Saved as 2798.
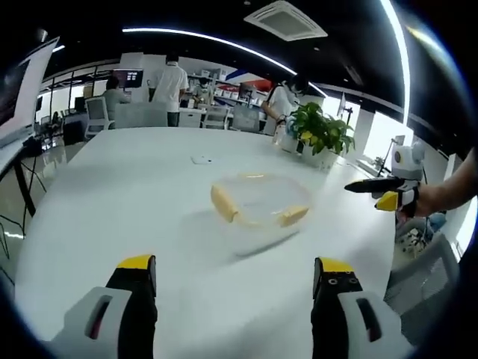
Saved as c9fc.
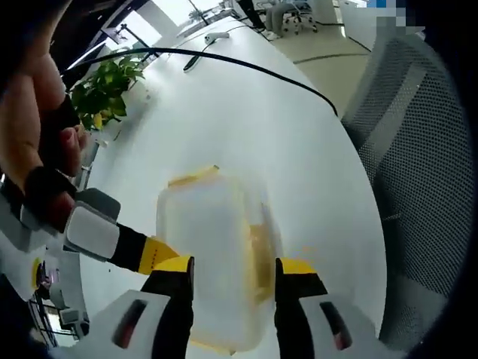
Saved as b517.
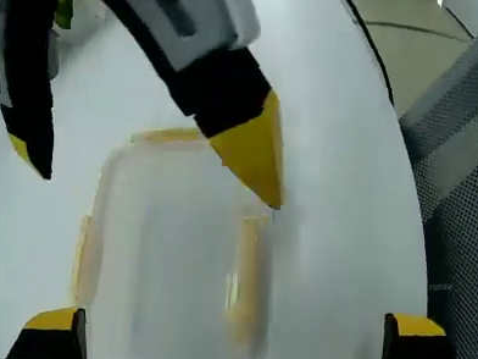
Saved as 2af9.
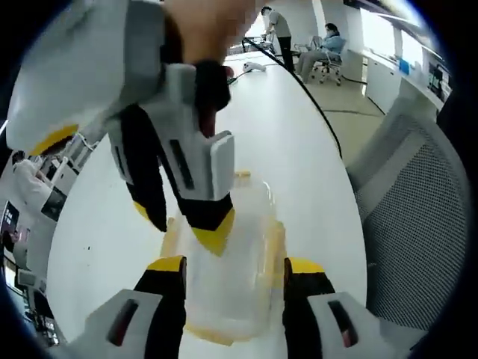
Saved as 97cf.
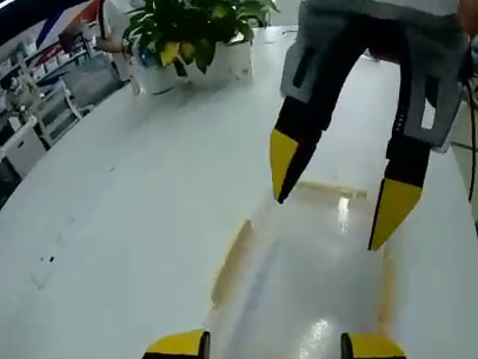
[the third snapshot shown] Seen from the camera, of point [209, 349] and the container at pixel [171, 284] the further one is the container at pixel [171, 284].
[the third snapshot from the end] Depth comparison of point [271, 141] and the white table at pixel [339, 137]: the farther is the white table at pixel [339, 137].
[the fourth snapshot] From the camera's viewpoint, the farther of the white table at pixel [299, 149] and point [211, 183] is the white table at pixel [299, 149].
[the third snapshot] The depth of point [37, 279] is 8.9 inches.
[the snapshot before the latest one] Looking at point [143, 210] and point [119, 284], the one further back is point [119, 284].
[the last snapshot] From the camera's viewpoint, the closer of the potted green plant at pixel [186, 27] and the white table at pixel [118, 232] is the white table.
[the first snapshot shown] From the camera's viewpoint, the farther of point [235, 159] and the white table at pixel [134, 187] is point [235, 159].
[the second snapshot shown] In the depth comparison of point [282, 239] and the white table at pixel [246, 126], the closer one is point [282, 239].
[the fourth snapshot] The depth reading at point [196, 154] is 2.5 inches.
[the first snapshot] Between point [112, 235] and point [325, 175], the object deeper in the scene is point [325, 175].
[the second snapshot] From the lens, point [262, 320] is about 5.4 inches away.
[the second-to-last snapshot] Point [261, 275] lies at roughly 7.0 inches from the camera.
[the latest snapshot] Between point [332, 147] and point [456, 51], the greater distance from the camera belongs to point [332, 147].
